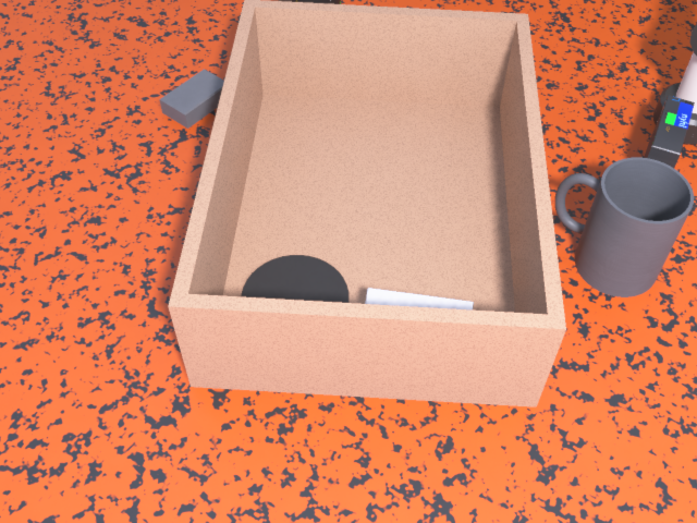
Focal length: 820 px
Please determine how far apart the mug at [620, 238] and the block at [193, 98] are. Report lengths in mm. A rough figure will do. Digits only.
485
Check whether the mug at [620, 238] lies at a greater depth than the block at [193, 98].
no
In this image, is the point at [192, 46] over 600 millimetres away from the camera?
yes
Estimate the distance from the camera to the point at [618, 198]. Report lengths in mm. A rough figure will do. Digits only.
786
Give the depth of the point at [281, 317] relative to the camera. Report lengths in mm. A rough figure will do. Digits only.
624
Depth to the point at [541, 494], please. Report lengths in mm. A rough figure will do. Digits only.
656
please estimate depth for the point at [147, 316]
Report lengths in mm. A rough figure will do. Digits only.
762
